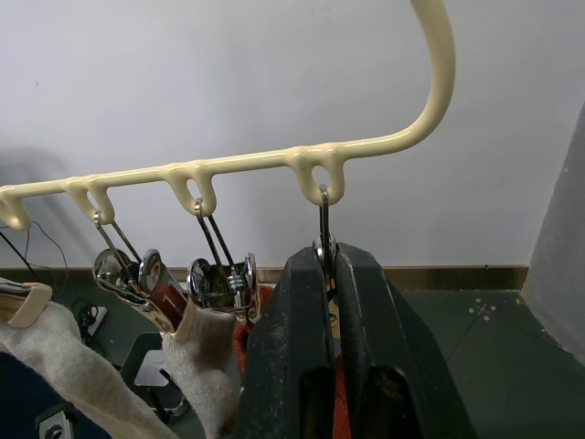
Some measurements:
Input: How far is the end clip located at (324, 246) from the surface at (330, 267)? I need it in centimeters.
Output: Just about 0.8 cm.
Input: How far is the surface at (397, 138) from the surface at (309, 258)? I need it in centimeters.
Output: Just about 5.3 cm.
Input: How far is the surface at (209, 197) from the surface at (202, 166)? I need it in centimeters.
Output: Just about 1.4 cm.
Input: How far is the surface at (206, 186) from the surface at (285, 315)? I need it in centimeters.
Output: Just about 7.8 cm.
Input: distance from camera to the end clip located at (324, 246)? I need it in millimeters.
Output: I'd estimate 105 mm.
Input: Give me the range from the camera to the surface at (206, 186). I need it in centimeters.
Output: It's about 13.3 cm away.
